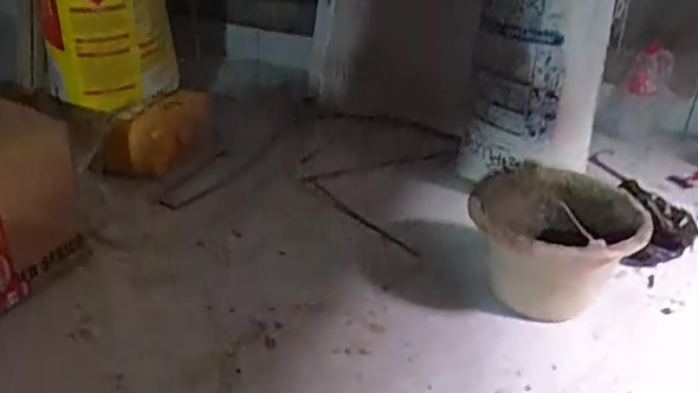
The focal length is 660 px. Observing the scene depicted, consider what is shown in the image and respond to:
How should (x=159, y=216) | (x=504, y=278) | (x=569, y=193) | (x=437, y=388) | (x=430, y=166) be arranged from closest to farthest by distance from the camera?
(x=437, y=388)
(x=504, y=278)
(x=569, y=193)
(x=159, y=216)
(x=430, y=166)

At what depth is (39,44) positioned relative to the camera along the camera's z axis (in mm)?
1619

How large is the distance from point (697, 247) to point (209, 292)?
86.8 cm

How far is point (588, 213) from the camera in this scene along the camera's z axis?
102.6 cm

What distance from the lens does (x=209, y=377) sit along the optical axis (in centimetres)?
93.1

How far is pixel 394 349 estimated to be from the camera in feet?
3.146

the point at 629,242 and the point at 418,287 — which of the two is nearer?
the point at 629,242

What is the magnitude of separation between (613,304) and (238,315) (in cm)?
60.3

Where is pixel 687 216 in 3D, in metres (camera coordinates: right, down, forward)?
(0.664, 0.038, 1.288)

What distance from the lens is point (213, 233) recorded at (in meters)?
1.155

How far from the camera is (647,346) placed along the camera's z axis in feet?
3.276

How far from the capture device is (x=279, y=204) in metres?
1.161

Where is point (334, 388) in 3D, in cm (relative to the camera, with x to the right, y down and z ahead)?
(-2.0, 25.7, 87.9)

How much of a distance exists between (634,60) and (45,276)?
1353 mm

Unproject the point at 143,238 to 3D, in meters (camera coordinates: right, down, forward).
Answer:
(-0.385, 0.079, 1.233)

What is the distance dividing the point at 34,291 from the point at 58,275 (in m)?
0.045

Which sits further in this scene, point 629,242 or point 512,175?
point 512,175

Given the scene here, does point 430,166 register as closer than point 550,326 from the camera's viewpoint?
No

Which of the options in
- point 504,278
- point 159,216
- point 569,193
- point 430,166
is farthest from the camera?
point 430,166

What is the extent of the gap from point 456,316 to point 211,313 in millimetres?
386

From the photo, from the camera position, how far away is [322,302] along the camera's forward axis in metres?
1.043

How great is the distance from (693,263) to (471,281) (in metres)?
0.389

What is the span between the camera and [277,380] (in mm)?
896
